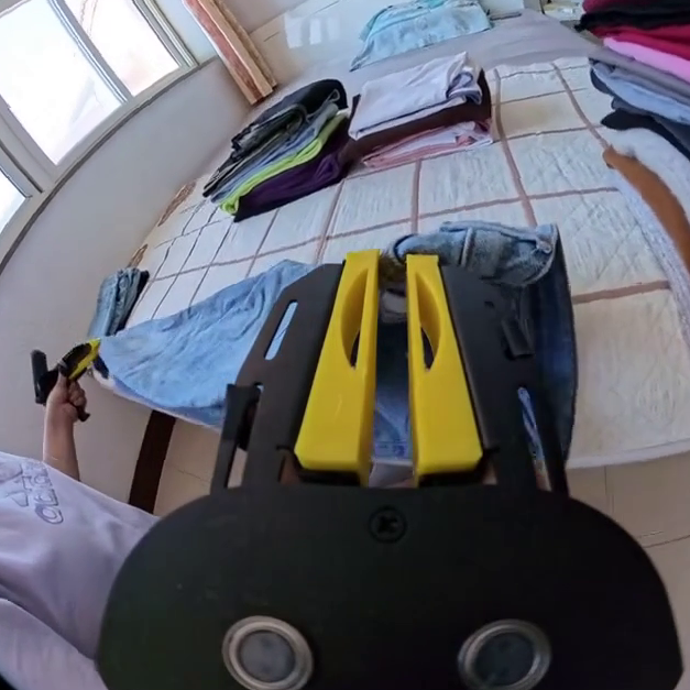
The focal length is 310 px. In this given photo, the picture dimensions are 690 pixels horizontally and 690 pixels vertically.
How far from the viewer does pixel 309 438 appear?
0.228 feet

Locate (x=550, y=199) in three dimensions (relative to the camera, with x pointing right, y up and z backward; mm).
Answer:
(350, 241, -411)

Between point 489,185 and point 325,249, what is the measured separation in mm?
361

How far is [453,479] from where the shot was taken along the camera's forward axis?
0.063m

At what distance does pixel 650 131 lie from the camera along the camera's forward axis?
19.5 cm

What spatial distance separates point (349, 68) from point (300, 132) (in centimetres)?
141.4

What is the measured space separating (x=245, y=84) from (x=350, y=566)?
2.772 meters

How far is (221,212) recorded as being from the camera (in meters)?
1.048

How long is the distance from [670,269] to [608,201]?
0.185 m

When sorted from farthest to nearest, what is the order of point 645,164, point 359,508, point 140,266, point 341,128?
point 140,266 → point 341,128 → point 645,164 → point 359,508

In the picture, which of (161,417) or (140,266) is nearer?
(140,266)

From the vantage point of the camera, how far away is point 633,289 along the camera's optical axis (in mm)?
284

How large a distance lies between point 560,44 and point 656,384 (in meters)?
1.355

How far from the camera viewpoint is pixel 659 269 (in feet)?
0.879

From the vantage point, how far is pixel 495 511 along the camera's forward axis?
48 millimetres

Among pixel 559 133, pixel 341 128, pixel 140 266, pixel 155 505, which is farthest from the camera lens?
pixel 155 505

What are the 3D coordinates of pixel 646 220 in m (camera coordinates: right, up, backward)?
(0.423, 0.160, -0.274)

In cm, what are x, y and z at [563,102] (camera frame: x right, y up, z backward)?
(53.8, 59.5, -48.3)

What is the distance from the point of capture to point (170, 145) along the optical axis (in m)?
1.513

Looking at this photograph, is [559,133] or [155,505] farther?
[155,505]

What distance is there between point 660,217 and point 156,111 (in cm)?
235.5

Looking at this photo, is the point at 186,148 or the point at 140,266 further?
the point at 186,148

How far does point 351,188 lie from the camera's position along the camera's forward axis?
705 millimetres
